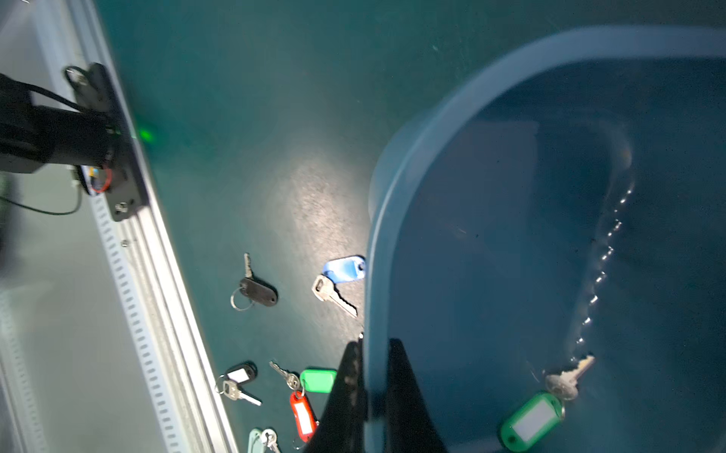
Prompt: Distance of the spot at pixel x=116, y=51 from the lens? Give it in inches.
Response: Approximately 13.8 inches.

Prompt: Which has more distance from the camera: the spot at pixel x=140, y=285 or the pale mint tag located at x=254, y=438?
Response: The spot at pixel x=140, y=285 is deeper.

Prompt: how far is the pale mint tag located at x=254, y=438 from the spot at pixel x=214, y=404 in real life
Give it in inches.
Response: Looks like 2.6 inches.

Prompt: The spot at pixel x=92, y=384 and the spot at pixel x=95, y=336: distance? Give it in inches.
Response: Best guess: 3.2 inches.

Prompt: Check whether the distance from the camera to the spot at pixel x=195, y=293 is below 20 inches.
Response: Yes

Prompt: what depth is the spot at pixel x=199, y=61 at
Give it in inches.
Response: Roughly 11.9 inches.

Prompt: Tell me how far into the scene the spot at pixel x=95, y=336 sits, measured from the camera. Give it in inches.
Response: Maybe 16.0 inches.

